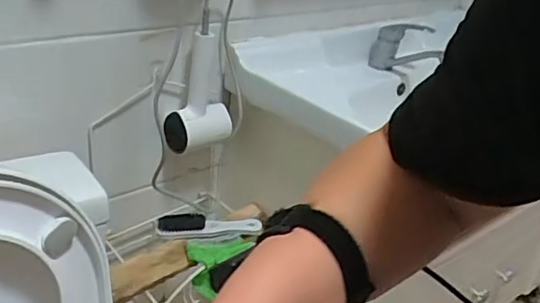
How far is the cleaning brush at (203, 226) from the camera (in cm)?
93.5
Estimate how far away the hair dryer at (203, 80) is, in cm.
94.6
